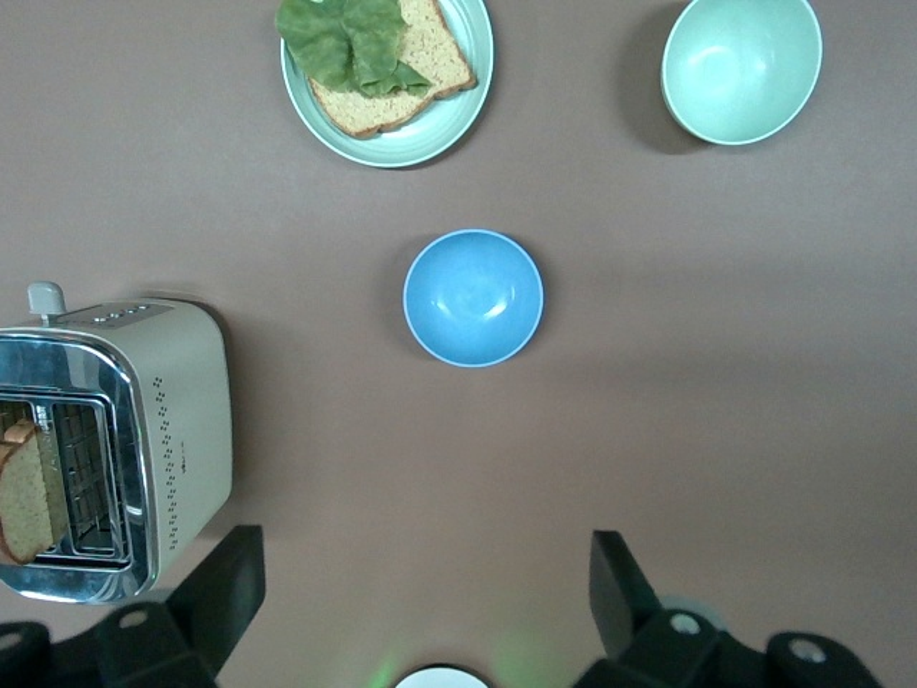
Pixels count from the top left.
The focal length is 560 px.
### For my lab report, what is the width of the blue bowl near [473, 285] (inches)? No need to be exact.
5 in

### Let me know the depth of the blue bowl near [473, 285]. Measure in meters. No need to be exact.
0.58 m

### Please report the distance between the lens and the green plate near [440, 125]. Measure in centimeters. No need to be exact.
54 cm

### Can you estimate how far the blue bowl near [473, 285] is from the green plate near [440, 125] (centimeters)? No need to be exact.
16 cm

